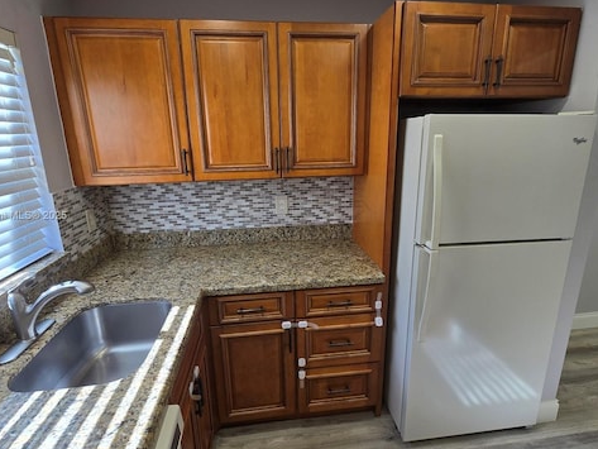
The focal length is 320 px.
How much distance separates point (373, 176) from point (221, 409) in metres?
1.48

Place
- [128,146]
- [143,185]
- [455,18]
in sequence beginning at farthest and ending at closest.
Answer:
[143,185]
[128,146]
[455,18]

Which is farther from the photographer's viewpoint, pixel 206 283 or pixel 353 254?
pixel 353 254

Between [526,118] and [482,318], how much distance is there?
0.92 metres

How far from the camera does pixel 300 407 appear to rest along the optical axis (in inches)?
71.4

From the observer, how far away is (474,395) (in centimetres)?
166

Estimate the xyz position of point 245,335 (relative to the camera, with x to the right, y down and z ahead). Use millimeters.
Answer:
(-261, 555, 1646)

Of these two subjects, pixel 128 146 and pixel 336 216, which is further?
pixel 336 216

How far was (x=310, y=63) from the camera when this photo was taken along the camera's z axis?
1.58 meters

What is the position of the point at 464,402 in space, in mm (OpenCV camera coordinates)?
(861, 918, 1660)

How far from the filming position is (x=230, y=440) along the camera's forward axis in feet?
5.84

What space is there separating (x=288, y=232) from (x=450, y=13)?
1.42 m

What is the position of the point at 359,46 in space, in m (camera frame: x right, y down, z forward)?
(0.31, -0.90, 1.58)

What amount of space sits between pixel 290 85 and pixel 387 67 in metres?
0.48

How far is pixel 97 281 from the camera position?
5.39ft

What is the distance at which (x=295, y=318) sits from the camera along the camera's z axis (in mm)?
1649

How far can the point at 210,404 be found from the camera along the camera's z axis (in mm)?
1674

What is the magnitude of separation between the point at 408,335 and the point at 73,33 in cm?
211

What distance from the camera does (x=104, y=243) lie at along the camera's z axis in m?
1.93

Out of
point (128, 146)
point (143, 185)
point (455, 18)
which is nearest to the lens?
point (455, 18)

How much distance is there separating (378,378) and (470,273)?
806 millimetres

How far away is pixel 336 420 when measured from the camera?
1878mm
